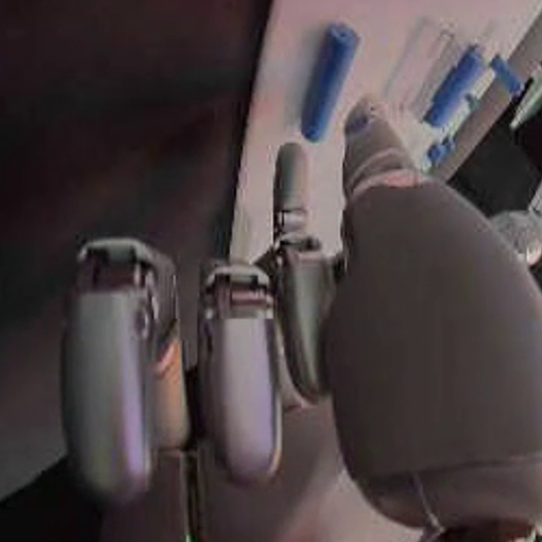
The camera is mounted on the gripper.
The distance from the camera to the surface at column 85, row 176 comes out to 107 millimeters.
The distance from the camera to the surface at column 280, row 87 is 123 millimeters.
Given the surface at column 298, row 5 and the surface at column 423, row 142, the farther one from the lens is the surface at column 423, row 142.
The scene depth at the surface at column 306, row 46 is 111 millimeters.
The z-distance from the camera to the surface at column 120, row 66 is 83 millimeters.
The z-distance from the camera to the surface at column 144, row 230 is 151 millimeters.
